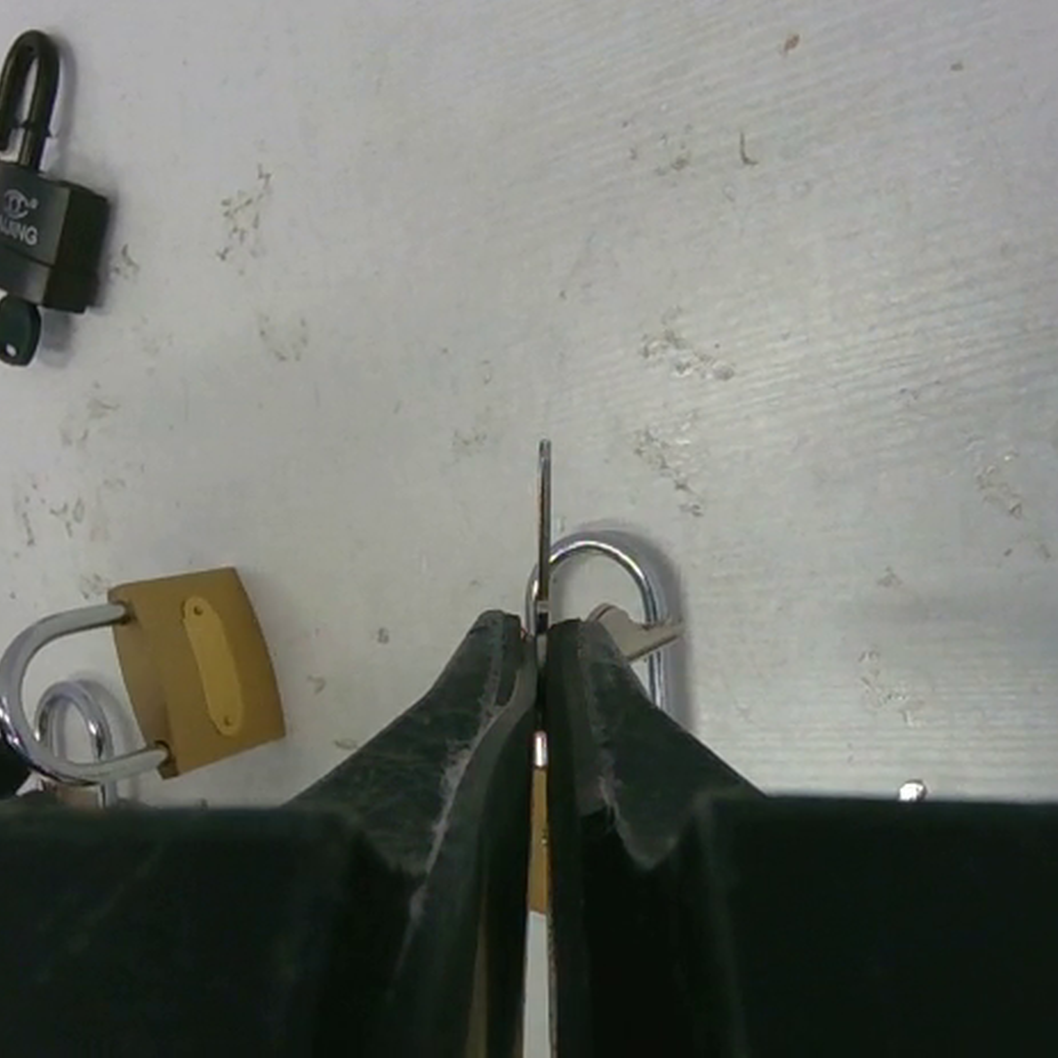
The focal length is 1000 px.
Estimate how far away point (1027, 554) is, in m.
0.24
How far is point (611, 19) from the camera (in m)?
0.28
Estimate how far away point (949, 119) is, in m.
0.24
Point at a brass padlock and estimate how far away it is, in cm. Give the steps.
Position in the image: (199, 679)
Opposite edges: (167, 579), (226, 755)
Size in the image = √((226 - 167)² + (755 - 579)²) = 186 px
True size ≈ 6.5 cm
Depth = focal length × true size / size in the image = 1000 × 6.5 / 186 = 34.9 cm
